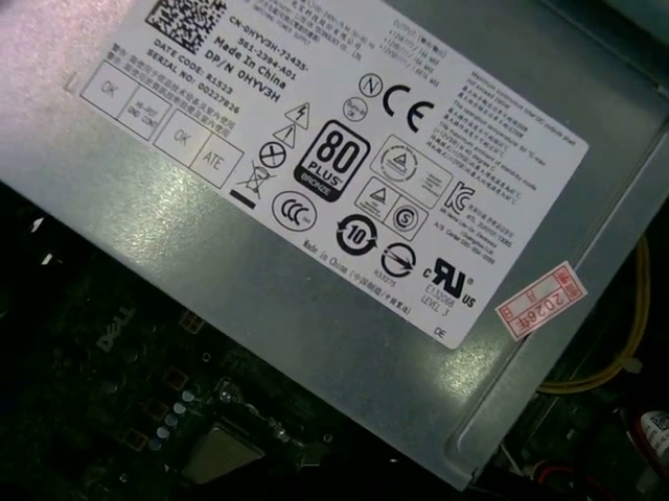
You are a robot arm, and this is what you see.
Distance between the spot at pixel (x=285, y=75) and the spot at pixel (x=333, y=126) please
(a) 22 millimeters (b) 12 millimeters
Answer: b
From the camera, how far is the spot at pixel (x=134, y=166)?
(a) 17 millimeters (b) 69 millimeters (c) 34 millimeters
Answer: b
What depth would a depth sensor at the camera report for the spot at pixel (x=202, y=458)?
(a) 206 millimeters (b) 114 millimeters
Answer: a
What is the direct line distance between the spot at pixel (x=202, y=458) and the spot at pixel (x=212, y=27)?
(a) 105 millimeters (b) 202 millimeters
Answer: b
